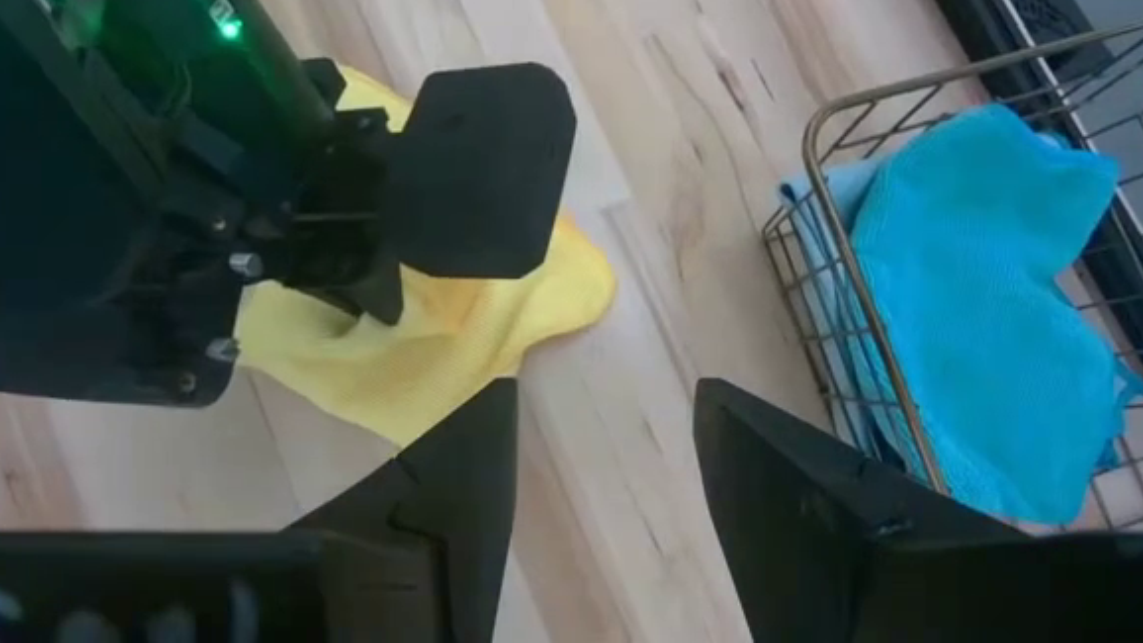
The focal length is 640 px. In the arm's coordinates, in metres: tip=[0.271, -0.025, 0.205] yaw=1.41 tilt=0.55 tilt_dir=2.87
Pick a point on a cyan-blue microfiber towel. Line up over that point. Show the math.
Cyan-blue microfiber towel: at (985, 206)
Spot straight below the gripper: (539, 407)
Error right in the image ≈ 0.195 m
Error up in the image ≈ 0.087 m
Image right, in the arm's axes = (cos(yaw), sin(yaw)) = (cos(1.41), sin(1.41)) = (0.160, 0.987)
Image up, in the arm's axes = (-sin(yaw), cos(yaw)) = (-0.987, 0.160)
Move = error right * image right + error up * image up = 0.195 * (0.160, 0.987) + 0.087 * (-0.987, 0.160) = (-0.055, 0.206) m
Goal = tip + move = (0.271, -0.025) + (-0.055, 0.206) = (0.216, 0.181) m
Distance to move = sqrt((-0.055)^2 + 0.206^2) = 0.213 m
Lined up to begin with (within 0.02 m)? 0.213 >= 0.02, so no
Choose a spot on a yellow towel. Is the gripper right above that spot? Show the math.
Yellow towel: at (382, 374)
Spot straight below the gripper: (539, 407)
Error right in the image ≈ -0.079 m
Error up in the image ≈ 0.016 m
Image right, in the arm's axes = (cos(yaw), sin(yaw)) = (cos(1.41), sin(1.41)) = (0.160, 0.987)
Image up, in the arm's axes = (-sin(yaw), cos(yaw)) = (-0.987, 0.160)
Move = error right * image right + error up * image up = -0.079 * (0.160, 0.987) + 0.016 * (-0.987, 0.160) = (-0.028, -0.075) m
Goal = tip + move = (0.271, -0.025) + (-0.028, -0.075) = (0.243, -0.100) m
Distance to move = sqrt((-0.028)^2 + (-0.075)^2) = 0.080 m
Lined up (within 0.02 m)? 0.080 >= 0.02, so no
